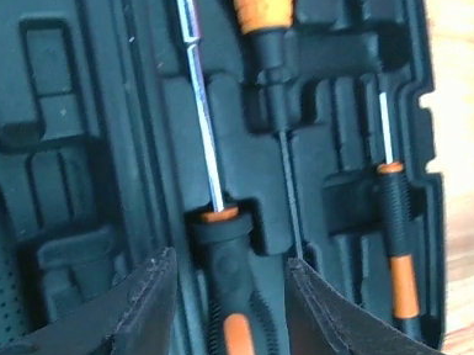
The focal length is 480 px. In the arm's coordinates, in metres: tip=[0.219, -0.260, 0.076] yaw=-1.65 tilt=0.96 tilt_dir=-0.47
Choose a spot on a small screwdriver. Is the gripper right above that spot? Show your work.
Small screwdriver: at (244, 346)
Spot straight below the gripper: (181, 252)
Error right in the image ≈ 0.026 m
Error up in the image ≈ -0.038 m
Image right, in the arm's axes = (cos(yaw), sin(yaw)) = (cos(-1.65), sin(-1.65)) = (-0.079, -0.997)
Image up, in the arm's axes = (-sin(yaw), cos(yaw)) = (0.997, -0.079)
Move = error right · image right + error up · image up = 0.026 · (-0.079, -0.997) + (-0.038) · (0.997, -0.079) = (-0.040, -0.023) m
New position = tip + move = (0.219, -0.260) + (-0.040, -0.023) = (0.179, -0.283) m
Length of the move = √((-0.040)² + (-0.023)²) = 0.046 m
Lined up (within 0.02 m)? 0.046 ≥ 0.02, so no
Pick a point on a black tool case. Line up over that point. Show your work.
Black tool case: at (58, 4)
Spot straight below the gripper: (181, 252)
Error right in the image ≈ -0.047 m
Error up in the image ≈ 0.085 m
Image right, in the arm's axes = (cos(yaw), sin(yaw)) = (cos(-1.65), sin(-1.65)) = (-0.079, -0.997)
Image up, in the arm's axes = (-sin(yaw), cos(yaw)) = (0.997, -0.079)
Move = error right · image right + error up · image up = -0.047 · (-0.079, -0.997) + 0.085 · (0.997, -0.079) = (0.088, 0.040) m
New position = tip + move = (0.219, -0.260) + (0.088, 0.040) = (0.307, -0.220) m
Length of the move = √(0.088² + 0.040²) = 0.097 m
Lined up to begin with (within 0.02 m)? 0.097 ≥ 0.02, so no
